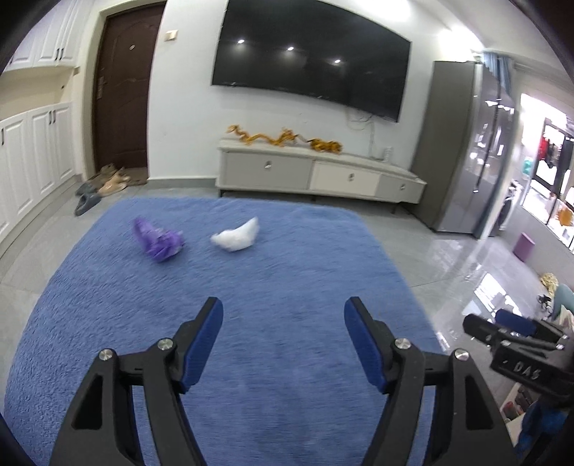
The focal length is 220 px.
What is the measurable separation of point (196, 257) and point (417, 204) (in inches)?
84.05

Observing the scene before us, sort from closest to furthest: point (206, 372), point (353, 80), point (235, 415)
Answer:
point (235, 415)
point (206, 372)
point (353, 80)

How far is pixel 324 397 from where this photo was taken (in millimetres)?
165

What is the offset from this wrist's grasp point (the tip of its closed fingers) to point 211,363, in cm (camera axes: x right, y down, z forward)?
(-6.9, 8.2, 4.9)

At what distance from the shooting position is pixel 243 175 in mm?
1359

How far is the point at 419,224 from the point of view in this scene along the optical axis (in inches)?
69.37

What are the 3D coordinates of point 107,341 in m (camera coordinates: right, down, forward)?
(-0.191, 0.108, 0.161)

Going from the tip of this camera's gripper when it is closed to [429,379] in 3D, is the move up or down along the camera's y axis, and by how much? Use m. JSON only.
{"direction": "down", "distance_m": 0.020}

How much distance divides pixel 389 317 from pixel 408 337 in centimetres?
3.9

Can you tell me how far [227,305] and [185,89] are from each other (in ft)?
5.167

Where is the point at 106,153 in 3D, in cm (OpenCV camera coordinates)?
(-191.3, -94.5, 164.2)

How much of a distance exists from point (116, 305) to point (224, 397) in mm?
170

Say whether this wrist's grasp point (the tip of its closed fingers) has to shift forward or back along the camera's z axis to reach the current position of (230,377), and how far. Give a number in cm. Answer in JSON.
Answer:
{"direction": "forward", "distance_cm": 4.1}

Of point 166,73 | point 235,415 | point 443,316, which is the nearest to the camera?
point 235,415

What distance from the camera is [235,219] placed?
40.0 cm

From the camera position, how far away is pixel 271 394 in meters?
0.164

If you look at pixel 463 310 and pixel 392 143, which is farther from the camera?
pixel 392 143

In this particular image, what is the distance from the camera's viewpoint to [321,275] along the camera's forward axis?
1.018 feet

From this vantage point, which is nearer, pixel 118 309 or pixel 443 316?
pixel 118 309

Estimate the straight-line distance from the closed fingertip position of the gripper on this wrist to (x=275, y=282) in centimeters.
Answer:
15.7

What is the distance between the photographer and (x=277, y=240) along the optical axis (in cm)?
36.3

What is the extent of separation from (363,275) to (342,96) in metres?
1.569

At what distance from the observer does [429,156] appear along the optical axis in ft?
5.325

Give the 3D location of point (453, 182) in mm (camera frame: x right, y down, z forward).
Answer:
(1431, -498, 1393)

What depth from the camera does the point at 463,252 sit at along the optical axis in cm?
150.3

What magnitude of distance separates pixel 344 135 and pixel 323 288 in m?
1.661

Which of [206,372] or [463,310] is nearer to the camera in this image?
[206,372]
